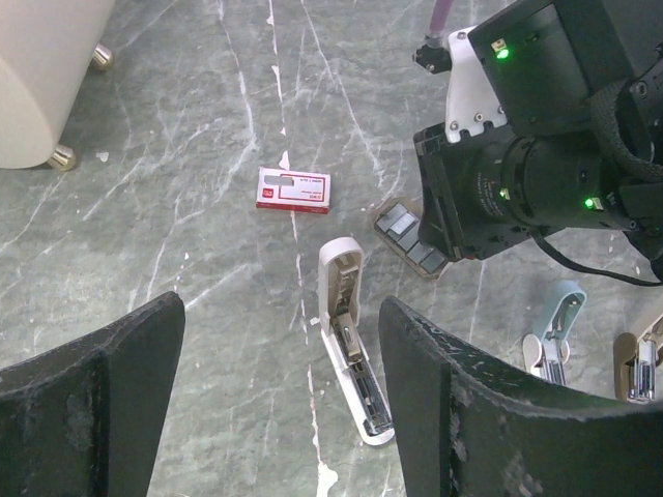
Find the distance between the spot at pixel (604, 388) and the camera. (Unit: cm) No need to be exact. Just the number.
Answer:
41
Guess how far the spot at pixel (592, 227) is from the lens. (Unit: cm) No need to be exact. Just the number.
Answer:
24
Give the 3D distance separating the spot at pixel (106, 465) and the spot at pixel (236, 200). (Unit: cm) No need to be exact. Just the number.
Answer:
35
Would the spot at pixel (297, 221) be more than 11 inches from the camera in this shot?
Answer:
yes
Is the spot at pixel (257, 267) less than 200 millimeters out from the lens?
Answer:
no
